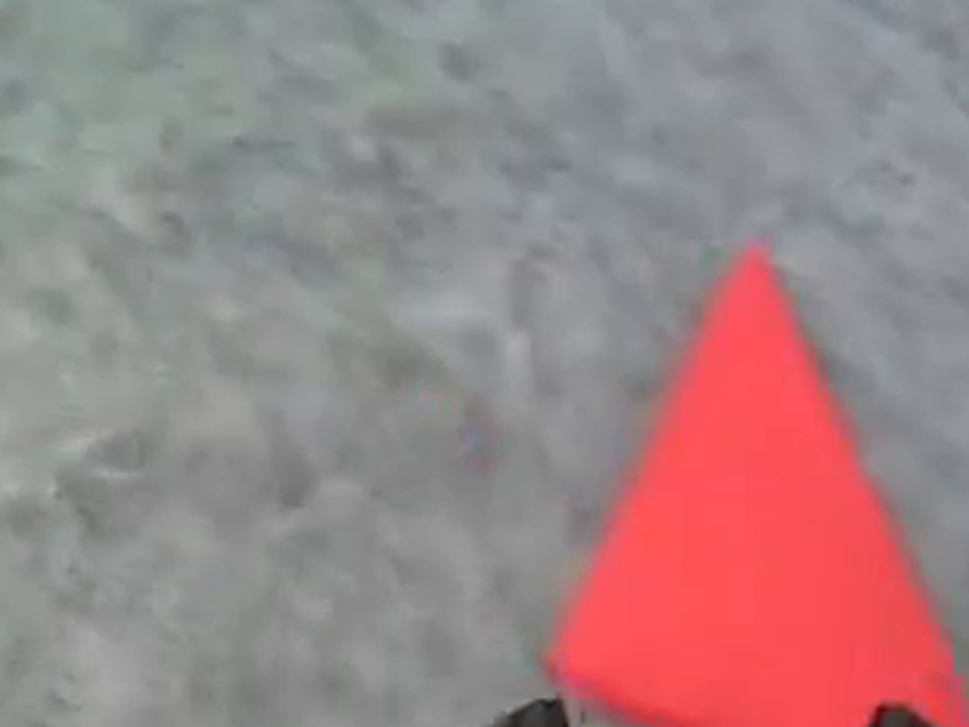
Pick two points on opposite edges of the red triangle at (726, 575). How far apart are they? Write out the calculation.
Actual size ≈ 5.2 cm
Edge pixels: (551, 658), (883, 503)
Size in pixels = √((883 − 551)² + (658 − 503)²) = 366 px
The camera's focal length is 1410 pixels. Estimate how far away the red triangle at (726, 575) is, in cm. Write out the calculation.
Depth = focal length × actual size / size in pixels = 1410 × 5.2 / 366 = 20.0 cm
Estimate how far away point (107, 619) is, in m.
0.174
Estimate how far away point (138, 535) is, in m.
0.179
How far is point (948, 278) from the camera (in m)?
0.215
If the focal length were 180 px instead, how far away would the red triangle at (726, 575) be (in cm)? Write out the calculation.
Depth = focal length × actual size / size in pixels = 180 × 5.2 / 366 = 2.6 cm
